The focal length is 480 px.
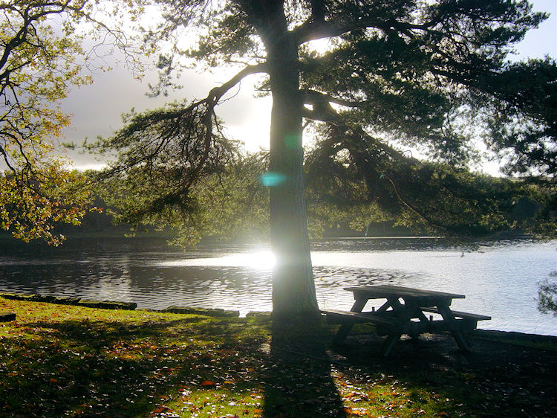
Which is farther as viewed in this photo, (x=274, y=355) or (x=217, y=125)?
(x=217, y=125)

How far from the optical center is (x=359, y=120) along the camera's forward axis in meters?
9.91

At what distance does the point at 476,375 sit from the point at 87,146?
10.5 m

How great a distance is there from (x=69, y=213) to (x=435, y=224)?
11.0 m

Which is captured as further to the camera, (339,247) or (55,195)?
(339,247)

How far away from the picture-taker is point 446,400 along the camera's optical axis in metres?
5.63

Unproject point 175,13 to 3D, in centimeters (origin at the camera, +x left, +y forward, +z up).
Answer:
(248, 1159, 470)

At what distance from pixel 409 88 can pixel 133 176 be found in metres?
7.49

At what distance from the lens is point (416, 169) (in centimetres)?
1277

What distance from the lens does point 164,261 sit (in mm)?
37844

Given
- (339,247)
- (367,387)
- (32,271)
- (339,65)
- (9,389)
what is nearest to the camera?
(9,389)

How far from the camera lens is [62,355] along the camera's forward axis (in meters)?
6.93

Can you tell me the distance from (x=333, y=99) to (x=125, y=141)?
18.5ft

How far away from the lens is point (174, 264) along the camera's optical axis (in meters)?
35.1

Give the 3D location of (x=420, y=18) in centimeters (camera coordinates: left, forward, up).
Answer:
(-329, 1113, 439)

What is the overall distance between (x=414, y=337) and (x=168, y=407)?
4.56 meters

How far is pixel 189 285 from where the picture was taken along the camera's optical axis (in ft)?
78.0

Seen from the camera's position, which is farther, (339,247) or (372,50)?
(339,247)

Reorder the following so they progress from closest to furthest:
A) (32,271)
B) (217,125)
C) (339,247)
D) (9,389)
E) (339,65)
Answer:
1. (9,389)
2. (339,65)
3. (217,125)
4. (32,271)
5. (339,247)

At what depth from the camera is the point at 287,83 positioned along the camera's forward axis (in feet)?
35.2

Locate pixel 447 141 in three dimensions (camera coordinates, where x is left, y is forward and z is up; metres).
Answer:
(-3.85, 10.97, 1.53)

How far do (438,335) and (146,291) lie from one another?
15.3m

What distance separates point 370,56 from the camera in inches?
365
